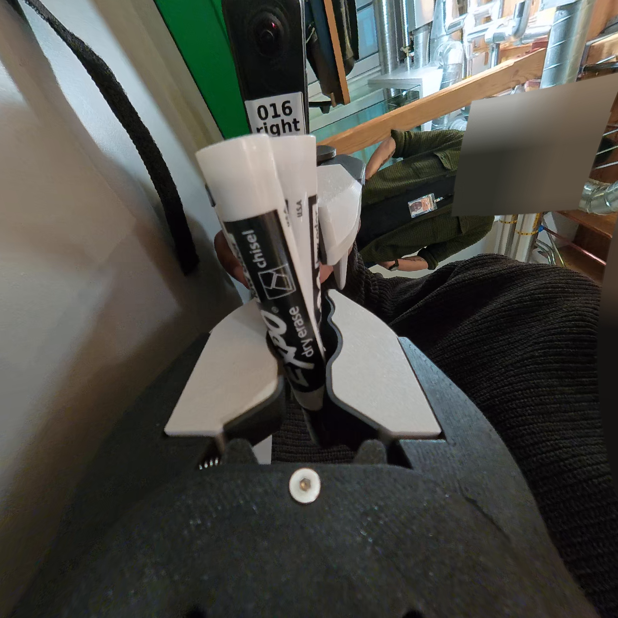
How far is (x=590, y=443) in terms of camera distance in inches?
6.98

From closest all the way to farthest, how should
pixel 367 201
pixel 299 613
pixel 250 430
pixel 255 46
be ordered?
1. pixel 299 613
2. pixel 250 430
3. pixel 255 46
4. pixel 367 201

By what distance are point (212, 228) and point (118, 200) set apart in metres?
0.09

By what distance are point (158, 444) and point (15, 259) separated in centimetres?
7.6

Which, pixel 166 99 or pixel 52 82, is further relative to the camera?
pixel 166 99

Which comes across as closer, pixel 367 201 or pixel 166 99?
pixel 166 99

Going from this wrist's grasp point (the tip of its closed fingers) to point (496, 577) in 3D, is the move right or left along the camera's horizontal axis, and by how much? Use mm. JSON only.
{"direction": "right", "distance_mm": 30}

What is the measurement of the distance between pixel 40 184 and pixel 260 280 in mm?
95

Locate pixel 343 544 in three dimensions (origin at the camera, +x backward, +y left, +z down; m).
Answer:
(-0.043, -0.006, 0.039)

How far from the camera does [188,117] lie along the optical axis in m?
0.24

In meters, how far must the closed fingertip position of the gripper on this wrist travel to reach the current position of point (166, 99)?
0.20

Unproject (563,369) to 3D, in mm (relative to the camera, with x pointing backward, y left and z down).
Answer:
(-211, -207, 49)

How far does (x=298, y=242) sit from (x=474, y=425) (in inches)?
2.69

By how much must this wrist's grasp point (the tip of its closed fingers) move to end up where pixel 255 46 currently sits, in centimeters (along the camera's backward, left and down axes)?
(-0.5, 2.9, -14.2)

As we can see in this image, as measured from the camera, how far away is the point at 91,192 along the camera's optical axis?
114mm

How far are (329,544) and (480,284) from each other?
0.33 metres

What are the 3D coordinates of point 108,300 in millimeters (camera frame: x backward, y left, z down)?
(-107, 82, -3)

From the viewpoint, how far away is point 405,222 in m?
1.23

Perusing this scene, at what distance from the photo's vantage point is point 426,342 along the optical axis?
302mm

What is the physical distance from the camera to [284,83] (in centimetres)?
16.4

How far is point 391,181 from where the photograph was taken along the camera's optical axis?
1248 mm

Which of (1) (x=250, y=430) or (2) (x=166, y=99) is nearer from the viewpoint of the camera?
(1) (x=250, y=430)

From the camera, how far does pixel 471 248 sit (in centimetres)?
311.7

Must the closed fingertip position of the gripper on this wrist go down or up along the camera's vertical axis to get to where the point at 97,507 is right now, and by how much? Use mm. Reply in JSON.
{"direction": "down", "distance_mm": 47}

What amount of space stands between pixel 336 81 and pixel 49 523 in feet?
5.87

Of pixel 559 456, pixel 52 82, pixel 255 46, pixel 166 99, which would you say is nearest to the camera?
pixel 52 82

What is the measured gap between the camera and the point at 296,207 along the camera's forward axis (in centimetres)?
7.5
